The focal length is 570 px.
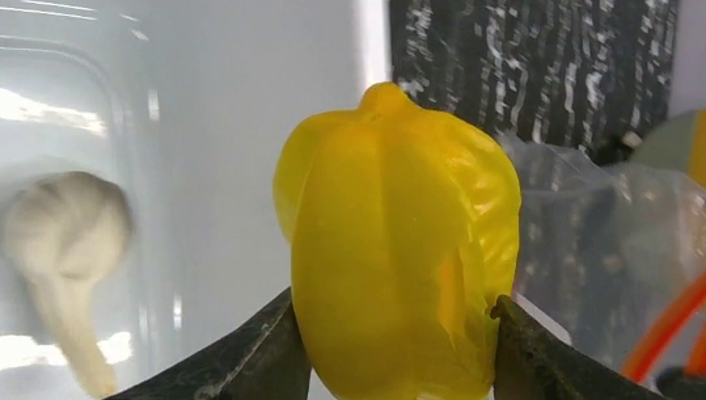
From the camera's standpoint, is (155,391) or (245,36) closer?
(155,391)

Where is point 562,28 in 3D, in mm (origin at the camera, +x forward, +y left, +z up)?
(586, -222, 182)

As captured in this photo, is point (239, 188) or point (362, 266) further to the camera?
point (239, 188)

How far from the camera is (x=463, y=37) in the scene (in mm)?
483

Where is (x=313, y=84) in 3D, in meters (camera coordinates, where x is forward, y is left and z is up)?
(0.242, 0.016, 0.048)

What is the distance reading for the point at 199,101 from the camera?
0.999 feet

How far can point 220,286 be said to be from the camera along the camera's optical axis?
31.4cm

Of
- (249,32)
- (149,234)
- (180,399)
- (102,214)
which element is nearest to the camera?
(180,399)

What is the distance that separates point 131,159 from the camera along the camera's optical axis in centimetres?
31.2

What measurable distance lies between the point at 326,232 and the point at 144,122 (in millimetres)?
231

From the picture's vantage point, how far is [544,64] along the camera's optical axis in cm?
56.5

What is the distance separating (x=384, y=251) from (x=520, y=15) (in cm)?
48.6

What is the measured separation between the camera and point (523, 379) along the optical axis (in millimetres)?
98

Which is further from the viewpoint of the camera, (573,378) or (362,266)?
(362,266)

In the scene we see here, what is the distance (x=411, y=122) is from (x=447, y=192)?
0.051ft

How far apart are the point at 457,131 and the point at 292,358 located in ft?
0.189

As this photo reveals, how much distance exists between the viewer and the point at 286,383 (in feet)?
0.372

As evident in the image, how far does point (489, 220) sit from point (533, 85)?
0.482 meters

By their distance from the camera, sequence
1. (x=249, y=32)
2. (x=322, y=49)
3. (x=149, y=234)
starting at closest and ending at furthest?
(x=322, y=49) < (x=249, y=32) < (x=149, y=234)

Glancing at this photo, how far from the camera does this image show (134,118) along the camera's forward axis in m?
0.311

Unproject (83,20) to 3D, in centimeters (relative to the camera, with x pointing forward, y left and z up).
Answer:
(29.3, 13.1, 8.8)

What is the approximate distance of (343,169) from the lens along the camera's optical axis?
0.111 m

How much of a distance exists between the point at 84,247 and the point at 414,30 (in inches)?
11.29
